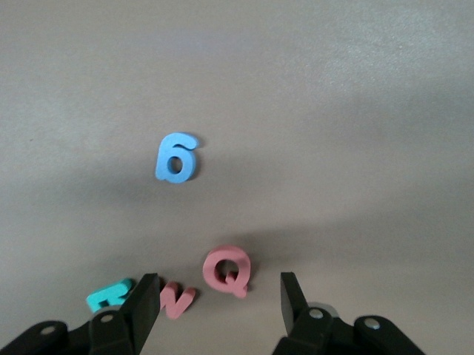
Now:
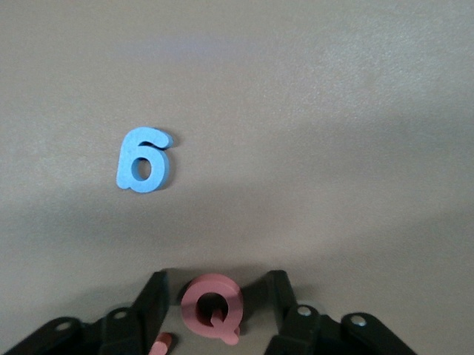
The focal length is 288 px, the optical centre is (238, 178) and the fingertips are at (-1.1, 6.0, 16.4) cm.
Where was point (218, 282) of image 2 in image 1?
[232, 252]
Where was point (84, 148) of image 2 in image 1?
[128, 146]
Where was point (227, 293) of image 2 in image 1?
[239, 260]
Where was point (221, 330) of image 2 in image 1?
[233, 287]
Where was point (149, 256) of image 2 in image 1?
[178, 230]
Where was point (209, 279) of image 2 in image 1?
[225, 249]
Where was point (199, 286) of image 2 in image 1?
[217, 254]
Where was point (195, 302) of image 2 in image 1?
[214, 266]
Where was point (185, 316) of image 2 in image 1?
[206, 276]
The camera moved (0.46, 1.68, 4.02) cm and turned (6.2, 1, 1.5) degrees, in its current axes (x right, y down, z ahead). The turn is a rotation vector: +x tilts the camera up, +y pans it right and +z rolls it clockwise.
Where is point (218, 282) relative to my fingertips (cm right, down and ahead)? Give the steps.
Same point in image 1: (232, 252)
Lens distortion: small
Corrected for the turn = (232, 252) rotated by (-6.2, -1, -1.5) degrees = (229, 287)
Parallax in x = 229 - 218 = 11 px
Pixels from centre = 229 - 238 = -9 px
Depth = (focal length × move right - pixels from centre × move ahead) / parallax = (288 × 0.46 - (-9) × 4.02) / 11 = (132.48 - (-36.18)) / 11 = 168.66 / 11 = 15.3 cm
Right of the camera = (x - centre x) × depth / focal length = (218 - 238) × 15.3 / 288 = -1.1 cm
Down from the camera = (y - centre y) × depth / focal length = (282 - 178) × 15.3 / 288 = 5.5 cm
From the fingertips = (right, down, depth) - fingertips = (-1.1, 5.5, 15.3) - (-1.1, 6.0, 16.4) = (0.0, -0.5, -1.1) cm
Would closing now pinch that exact spot? yes
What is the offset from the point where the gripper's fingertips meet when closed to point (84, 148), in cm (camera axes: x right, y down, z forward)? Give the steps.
Same point in image 1: (128, 146)
Lens distortion: small
Corrected for the turn = (128, 146) rotated by (-6.2, -1, -1.5) degrees = (122, 180)
Parallax in x = 122 - 84 = 38 px
Pixels from centre = 122 - 238 = -116 px
Depth = (focal length × move right - pixels from centre × move ahead) / parallax = (288 × 0.46 - (-116) × 4.02) / 38 = (132.48 - (-466.32)) / 38 = 598.8 / 38 = 15.8 cm
Right of the camera = (x - centre x) × depth / focal length = (84 - 238) × 15.8 / 288 = -8.4 cm
Down from the camera = (y - centre y) × depth / focal length = (148 - 178) × 15.8 / 288 = -1.6 cm
From the fingertips = (right, down, depth) - fingertips = (-8.4, -1.6, 15.8) - (-1.1, 6.0, 16.4) = (-7.3, -7.6, -0.6) cm
Would closing now pinch that exact spot? no
